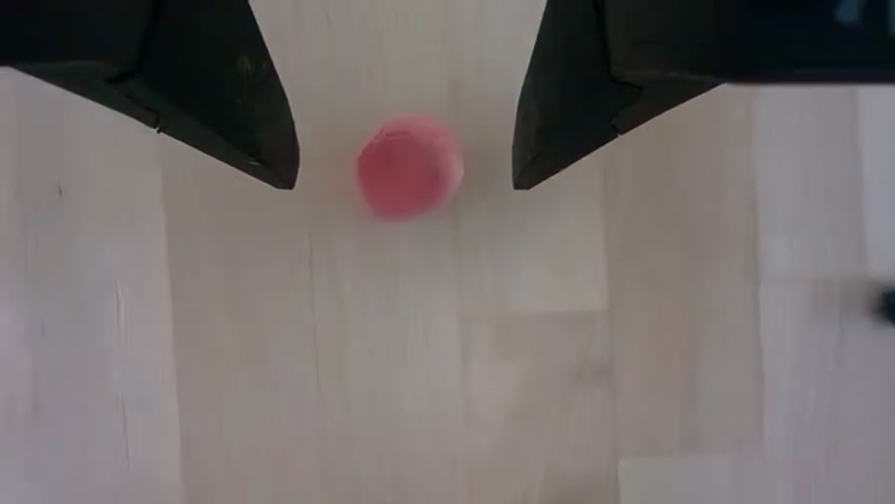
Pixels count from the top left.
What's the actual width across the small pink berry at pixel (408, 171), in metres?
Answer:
0.034
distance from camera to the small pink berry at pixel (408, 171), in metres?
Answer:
0.143
